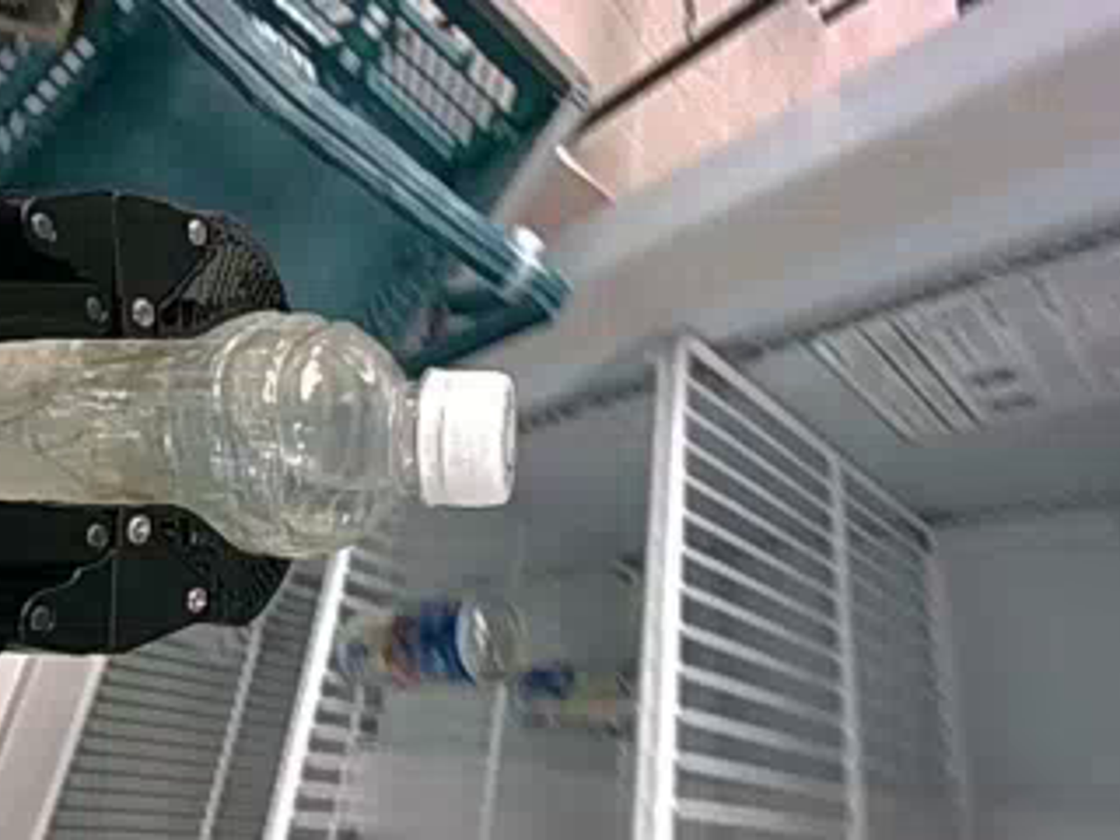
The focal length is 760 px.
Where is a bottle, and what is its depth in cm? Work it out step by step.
Location: (449, 642)
Opposite edges: (428, 600), (428, 684)
Size in the image = 684 − 600 = 84 px
True size ≈ 4.8 cm
Distance = focal length × true size / size in the image = 760 × 4.8 / 84 = 43.4 cm
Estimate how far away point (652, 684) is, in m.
0.296
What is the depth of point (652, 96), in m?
1.474
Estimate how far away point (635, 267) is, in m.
0.344
